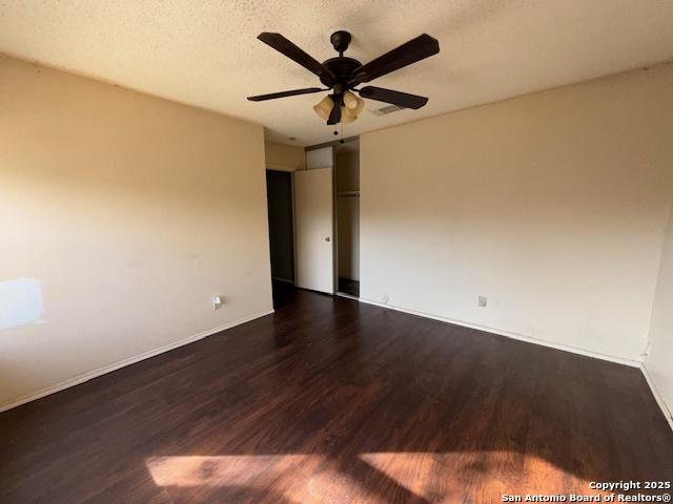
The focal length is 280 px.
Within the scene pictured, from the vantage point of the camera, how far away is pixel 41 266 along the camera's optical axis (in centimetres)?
208

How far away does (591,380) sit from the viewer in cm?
227

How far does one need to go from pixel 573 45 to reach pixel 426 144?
1.57 meters

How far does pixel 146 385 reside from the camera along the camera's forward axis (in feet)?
7.44

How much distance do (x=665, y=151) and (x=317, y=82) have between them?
2756 millimetres

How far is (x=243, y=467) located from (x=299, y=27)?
8.21ft

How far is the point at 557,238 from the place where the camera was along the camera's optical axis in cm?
264

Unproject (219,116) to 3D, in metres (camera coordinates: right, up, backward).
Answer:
(-1.27, 1.48, -3.08)

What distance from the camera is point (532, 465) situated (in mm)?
1534

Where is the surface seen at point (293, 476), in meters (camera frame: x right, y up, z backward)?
(-0.22, -1.18, -1.49)

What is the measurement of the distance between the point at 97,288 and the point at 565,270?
4.13 m

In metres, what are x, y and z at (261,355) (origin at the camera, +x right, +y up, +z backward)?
(-0.72, -0.99, -2.72)

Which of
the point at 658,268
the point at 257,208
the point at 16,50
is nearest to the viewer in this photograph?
the point at 16,50

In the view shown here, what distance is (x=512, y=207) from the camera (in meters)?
2.86

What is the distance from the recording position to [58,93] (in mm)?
2090

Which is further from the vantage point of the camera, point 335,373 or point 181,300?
point 181,300

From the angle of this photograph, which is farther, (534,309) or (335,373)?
(534,309)

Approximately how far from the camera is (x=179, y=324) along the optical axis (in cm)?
291

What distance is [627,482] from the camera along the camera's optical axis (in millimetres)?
1442

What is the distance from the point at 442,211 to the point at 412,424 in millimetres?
2306

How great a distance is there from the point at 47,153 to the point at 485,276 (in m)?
3.99

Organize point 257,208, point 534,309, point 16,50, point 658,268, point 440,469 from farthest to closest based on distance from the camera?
point 257,208 > point 534,309 > point 658,268 > point 16,50 > point 440,469

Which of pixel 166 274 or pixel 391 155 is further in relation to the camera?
pixel 391 155
